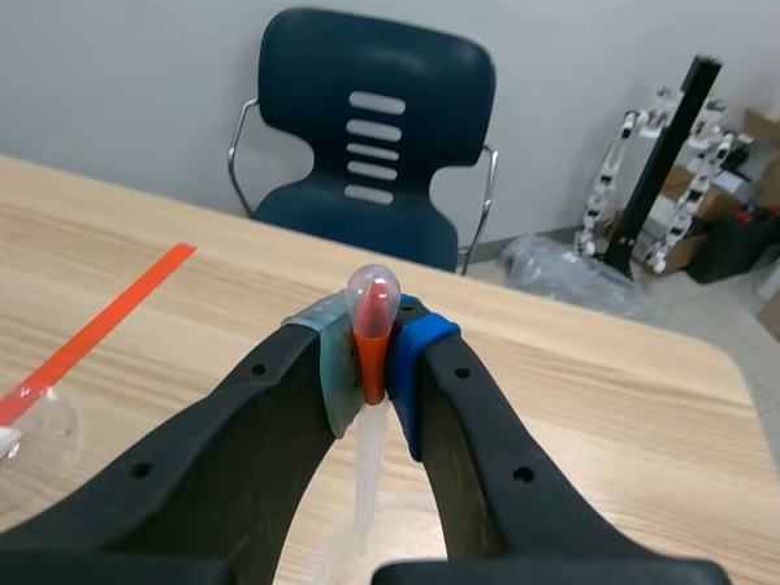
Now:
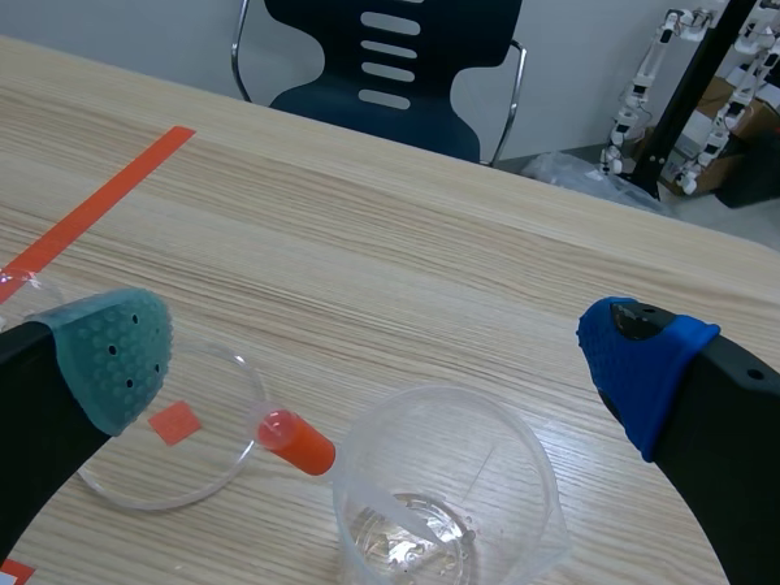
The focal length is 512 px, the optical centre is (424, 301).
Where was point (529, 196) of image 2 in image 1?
[494, 303]
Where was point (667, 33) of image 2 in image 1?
[627, 131]
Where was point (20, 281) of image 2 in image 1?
[37, 395]
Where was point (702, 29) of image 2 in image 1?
[658, 127]
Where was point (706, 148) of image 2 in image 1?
[671, 231]
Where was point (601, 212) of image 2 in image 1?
[558, 315]
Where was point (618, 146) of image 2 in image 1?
[590, 228]
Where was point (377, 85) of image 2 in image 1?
[362, 181]
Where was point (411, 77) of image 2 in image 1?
[394, 175]
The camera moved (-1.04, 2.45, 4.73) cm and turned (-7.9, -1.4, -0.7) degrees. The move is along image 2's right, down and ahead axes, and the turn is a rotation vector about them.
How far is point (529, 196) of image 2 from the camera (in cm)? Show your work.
Same point in image 1: (494, 303)
Lens distortion: small
Corrected for the turn = (494, 303) rotated by (7.9, 1.4, 0.7) degrees = (508, 233)
Parallax in y = 233 - 196 = 37 px
Pixels from centre = 233 - 301 = -68 px
Depth = (focal length · move down - pixels from centre · move ahead) / parallax = (512 · 2.45 - (-68) · 4.73) / 37 = (1254.4 - (-321.64)) / 37 = 1576.04 / 37 = 42.6 cm
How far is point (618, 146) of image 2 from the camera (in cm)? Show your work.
Same point in image 1: (590, 228)
Lens distortion: small
Corrected for the turn = (590, 228) rotated by (7.9, 1.4, 0.7) degrees = (611, 155)
Parallax in y = 155 - 146 = 9 px, too small to triangulate
Depth by eye ≈ 155.9 cm
